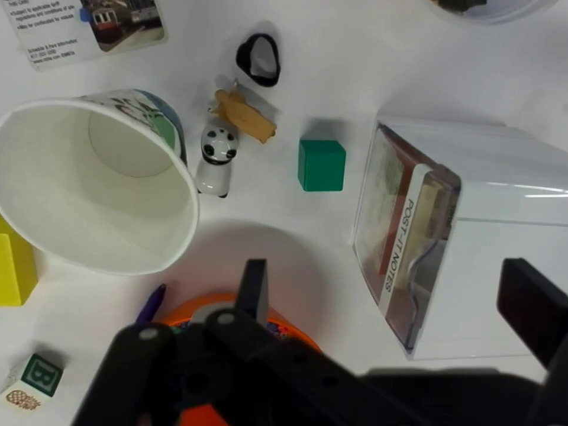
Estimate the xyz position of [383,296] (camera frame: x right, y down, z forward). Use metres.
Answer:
(0.065, 0.055, 0.282)

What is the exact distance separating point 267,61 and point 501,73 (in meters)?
0.178

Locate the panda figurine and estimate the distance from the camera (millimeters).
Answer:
(216, 150), 301 millimeters

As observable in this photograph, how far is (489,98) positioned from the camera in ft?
1.085

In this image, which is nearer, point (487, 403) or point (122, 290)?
point (487, 403)

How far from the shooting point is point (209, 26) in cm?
28.5

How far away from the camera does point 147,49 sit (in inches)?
11.30

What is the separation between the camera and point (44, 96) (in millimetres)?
292

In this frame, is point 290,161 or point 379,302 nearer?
point 379,302

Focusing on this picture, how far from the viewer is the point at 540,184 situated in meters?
0.211

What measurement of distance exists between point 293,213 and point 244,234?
0.142ft

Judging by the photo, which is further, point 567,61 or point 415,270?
point 567,61

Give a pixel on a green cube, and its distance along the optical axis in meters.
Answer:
(322, 166), 0.309 meters

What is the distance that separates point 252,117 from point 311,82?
0.050m

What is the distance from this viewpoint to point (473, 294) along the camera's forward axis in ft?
0.758

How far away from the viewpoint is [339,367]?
8.9cm

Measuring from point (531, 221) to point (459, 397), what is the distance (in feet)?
0.529

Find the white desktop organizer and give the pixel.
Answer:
(490, 242)

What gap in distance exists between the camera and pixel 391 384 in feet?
0.290

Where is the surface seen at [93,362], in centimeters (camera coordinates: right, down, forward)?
(-16.9, 13.3, 39.5)
